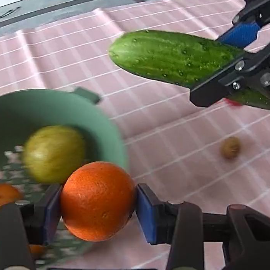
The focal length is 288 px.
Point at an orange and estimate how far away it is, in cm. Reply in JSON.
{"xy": [97, 200], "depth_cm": 13.5}
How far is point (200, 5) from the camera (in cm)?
60.9
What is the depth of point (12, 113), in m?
0.319
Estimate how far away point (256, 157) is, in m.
0.336
